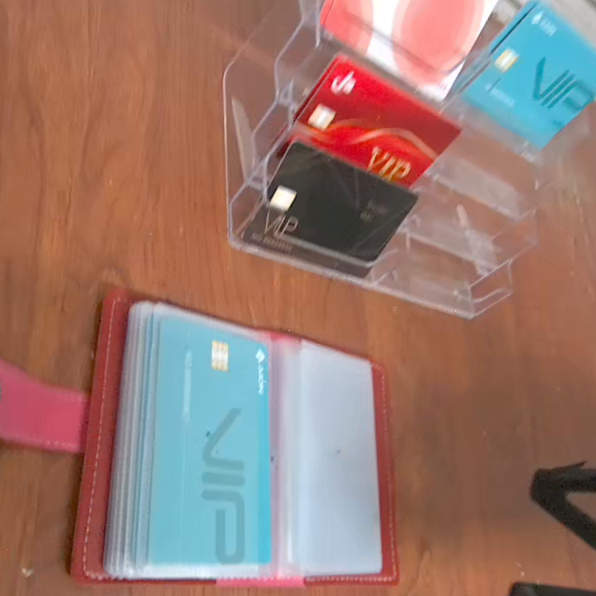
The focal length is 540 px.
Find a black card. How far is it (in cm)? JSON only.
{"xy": [340, 210], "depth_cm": 27.2}
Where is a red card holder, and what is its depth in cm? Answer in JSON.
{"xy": [42, 424], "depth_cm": 18.6}
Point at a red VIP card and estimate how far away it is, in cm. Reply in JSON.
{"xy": [372, 124], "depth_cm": 26.2}
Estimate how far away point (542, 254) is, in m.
0.465
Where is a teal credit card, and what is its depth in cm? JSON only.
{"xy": [212, 524], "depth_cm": 19.7}
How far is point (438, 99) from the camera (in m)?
0.284
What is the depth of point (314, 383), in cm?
25.2
